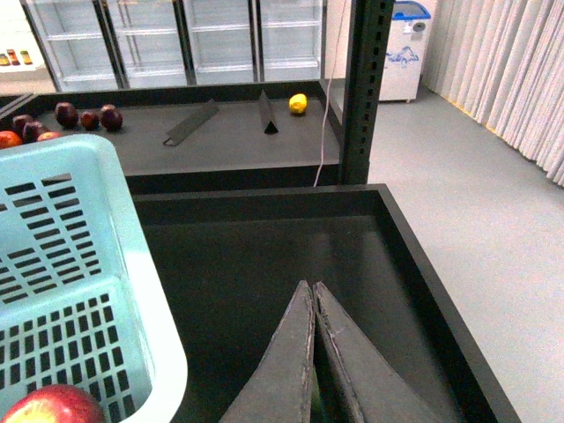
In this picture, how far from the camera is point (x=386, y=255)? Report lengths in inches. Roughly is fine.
28 in
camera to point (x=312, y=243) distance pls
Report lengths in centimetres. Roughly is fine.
75 cm
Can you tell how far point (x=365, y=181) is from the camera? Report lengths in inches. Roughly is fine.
33 in
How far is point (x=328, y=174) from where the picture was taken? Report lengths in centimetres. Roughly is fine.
87 cm
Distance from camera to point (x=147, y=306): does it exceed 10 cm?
yes
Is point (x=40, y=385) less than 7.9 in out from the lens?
no
